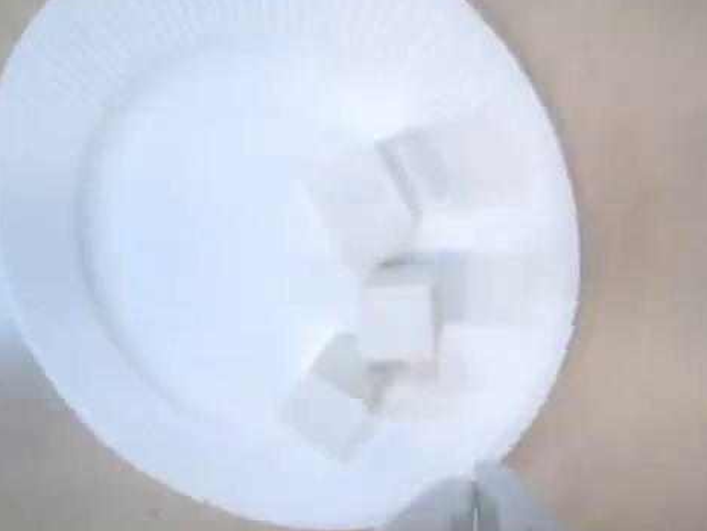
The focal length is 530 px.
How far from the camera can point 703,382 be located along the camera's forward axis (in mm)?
160

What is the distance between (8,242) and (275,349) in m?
0.102

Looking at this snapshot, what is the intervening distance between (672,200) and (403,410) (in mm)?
102

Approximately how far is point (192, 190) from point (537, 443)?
142 millimetres

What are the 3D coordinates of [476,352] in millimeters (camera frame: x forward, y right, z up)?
(167, 39, -28)

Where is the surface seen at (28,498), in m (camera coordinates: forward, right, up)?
(0.228, -0.144, -0.103)

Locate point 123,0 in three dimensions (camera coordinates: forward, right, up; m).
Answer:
(0.157, -0.067, 0.077)

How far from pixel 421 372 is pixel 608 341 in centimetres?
5.8

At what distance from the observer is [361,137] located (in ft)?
0.530

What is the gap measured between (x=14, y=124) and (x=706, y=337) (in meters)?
0.226

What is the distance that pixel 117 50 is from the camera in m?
0.164

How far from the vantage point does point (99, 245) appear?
18.6 cm

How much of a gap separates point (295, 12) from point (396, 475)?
14.9cm

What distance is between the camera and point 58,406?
211 mm

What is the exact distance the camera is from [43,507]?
22.7 centimetres

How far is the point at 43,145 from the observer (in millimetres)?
175

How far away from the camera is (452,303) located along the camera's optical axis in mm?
166

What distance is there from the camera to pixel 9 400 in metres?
0.216
